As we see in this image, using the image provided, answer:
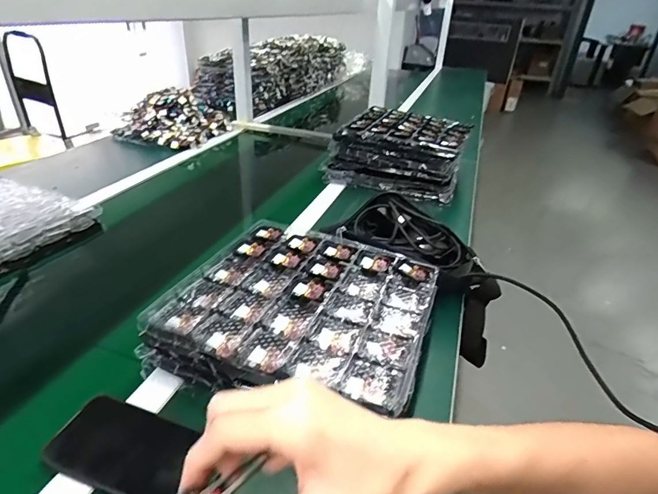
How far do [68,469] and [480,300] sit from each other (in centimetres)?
55.6

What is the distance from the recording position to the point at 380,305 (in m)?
0.50

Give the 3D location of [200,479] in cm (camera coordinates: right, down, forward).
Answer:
(-7.6, 13.8, 24.4)

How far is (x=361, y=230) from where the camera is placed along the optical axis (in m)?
0.63

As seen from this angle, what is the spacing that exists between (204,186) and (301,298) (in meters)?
1.12

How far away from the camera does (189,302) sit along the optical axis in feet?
1.59

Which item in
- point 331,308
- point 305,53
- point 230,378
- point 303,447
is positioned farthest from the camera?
point 305,53

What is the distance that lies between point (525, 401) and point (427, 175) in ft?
1.61

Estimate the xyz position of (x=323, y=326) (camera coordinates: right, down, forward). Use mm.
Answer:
(-6, 90, 461)

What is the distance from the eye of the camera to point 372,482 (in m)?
0.24

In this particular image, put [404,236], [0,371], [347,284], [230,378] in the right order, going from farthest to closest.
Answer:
[0,371] > [404,236] > [347,284] > [230,378]

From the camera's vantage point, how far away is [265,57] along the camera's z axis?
1564 mm

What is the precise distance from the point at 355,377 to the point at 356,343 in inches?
1.70

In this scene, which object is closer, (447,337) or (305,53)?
(447,337)

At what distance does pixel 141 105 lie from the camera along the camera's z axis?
1252 millimetres

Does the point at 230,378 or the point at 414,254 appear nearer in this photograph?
the point at 230,378

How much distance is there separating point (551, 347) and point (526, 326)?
4.3cm

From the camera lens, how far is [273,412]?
242mm

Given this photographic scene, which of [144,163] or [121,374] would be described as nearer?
[121,374]

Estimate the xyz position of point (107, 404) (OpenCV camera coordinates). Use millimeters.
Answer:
(-228, 162, 421)

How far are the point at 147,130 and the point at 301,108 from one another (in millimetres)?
870

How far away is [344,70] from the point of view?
7.888 feet

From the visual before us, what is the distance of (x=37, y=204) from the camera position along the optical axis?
2.323 ft
